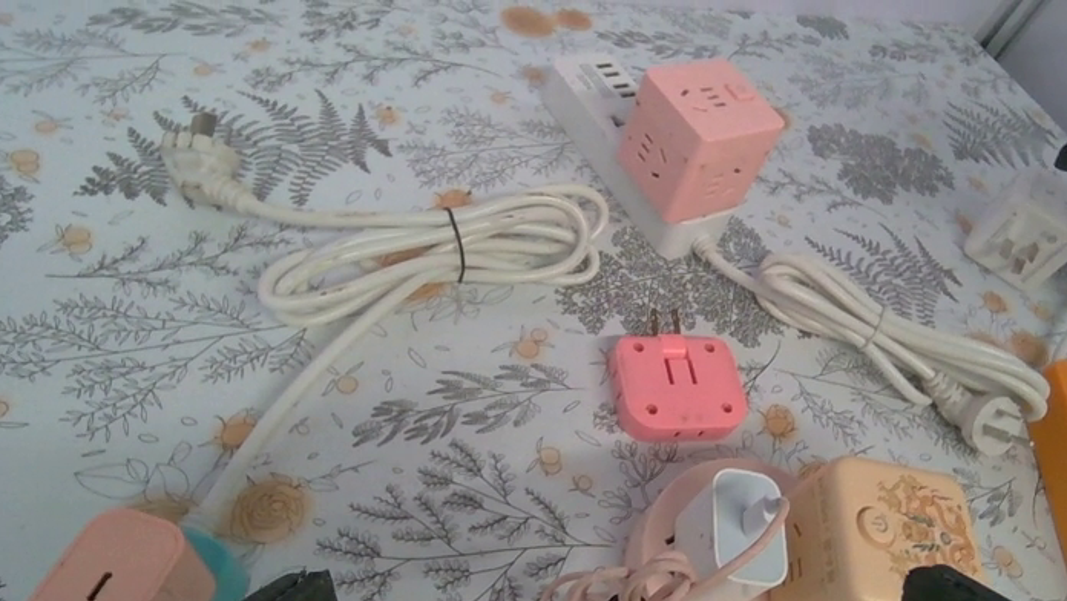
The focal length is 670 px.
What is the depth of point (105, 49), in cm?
38.2
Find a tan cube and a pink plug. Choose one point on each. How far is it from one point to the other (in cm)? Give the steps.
Tan cube: pixel (879, 522), depth ≈ 22.9 cm
Pink plug: pixel (702, 131), depth ≈ 32.9 cm
Difference in the image plane ≈ 17.7 cm
Depth difference = 32.9 - 22.9 = 10.0 cm
Straight-line distance = sqrt(difference in the image plane^2 + depth difference^2) = sqrt(17.7^2 + 10.0^2) = 20.3 cm
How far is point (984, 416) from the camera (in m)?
0.359
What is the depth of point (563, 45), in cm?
50.1
